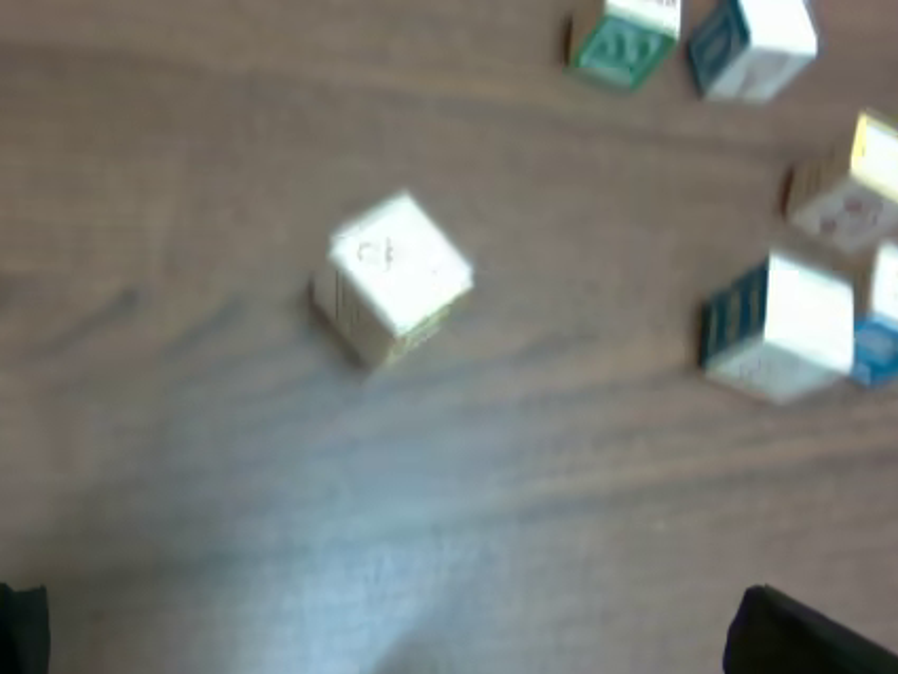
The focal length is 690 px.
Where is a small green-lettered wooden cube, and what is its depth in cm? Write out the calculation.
Position in the image: (624, 39)
Edges: (571, 45), (675, 45)
Apparent size = 675 - 571 = 104 px
True size ≈ 3.7 cm
Depth = focal length * true size / apparent size = 690 * 3.7 / 104 = 24.5 cm
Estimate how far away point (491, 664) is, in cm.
18.4
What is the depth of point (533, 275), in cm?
23.3
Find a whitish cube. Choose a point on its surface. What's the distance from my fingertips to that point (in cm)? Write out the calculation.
Where the fingertips would meet: at (355, 625), depth ≈ 9.5 cm
Whitish cube: at (778, 317), depth ≈ 20.9 cm
Ahead = object depth - fingertip depth = 20.9 - 9.5 = 11.4 cm
Right of the fingertips ≈ 12.9 cm
Down from the fingertips ≈ -5.3 cm
Total distance = sqrt(ahead^2 + right^2 + down^2) = sqrt(11.4^2 + 12.9^2 + (-5.3)^2) = 18.0 cm
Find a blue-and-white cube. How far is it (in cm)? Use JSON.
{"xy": [755, 41], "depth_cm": 25.5}
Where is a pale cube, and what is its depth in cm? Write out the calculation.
Position in the image: (858, 191)
Edges: (832, 152), (894, 227)
Apparent size = sqrt((894 - 832)^2 + (227 - 152)^2) = 97 px
True size ≈ 3.5 cm
Depth = focal length * true size / apparent size = 690 * 3.5 / 97 = 24.9 cm
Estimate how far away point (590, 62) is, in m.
0.267
